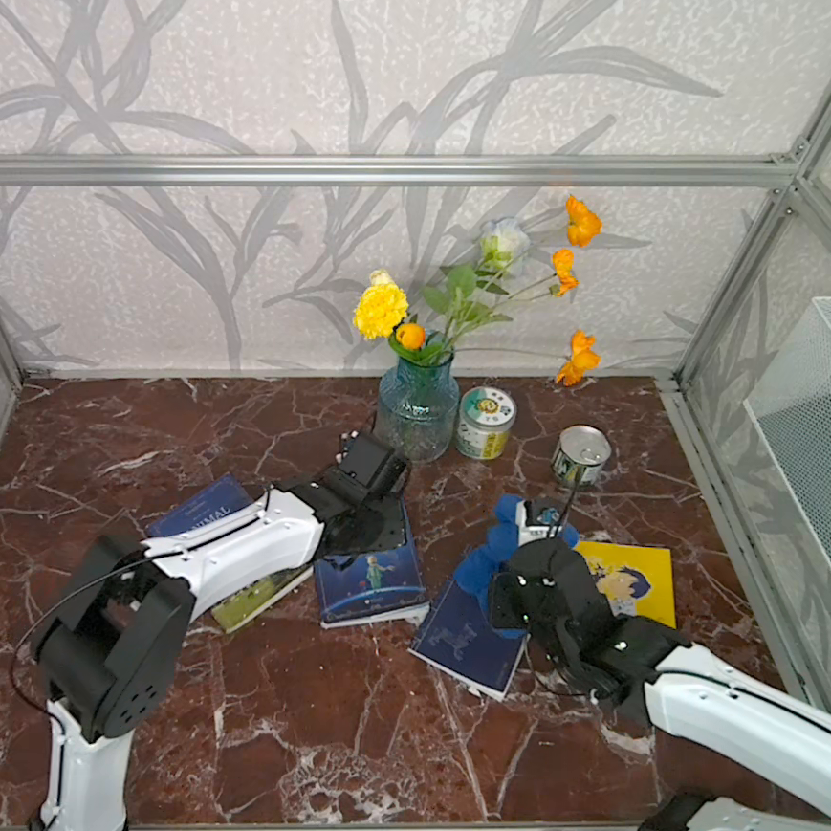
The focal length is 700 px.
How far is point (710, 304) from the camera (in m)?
1.155
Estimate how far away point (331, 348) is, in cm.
123.5
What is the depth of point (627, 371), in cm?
126.7
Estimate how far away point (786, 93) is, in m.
0.904
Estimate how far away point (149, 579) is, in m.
0.532
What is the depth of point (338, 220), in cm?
105.4
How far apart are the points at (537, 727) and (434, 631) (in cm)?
16.5
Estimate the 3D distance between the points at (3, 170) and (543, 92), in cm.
72.4
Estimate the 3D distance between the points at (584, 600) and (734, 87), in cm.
71.3
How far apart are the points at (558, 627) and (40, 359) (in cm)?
98.7
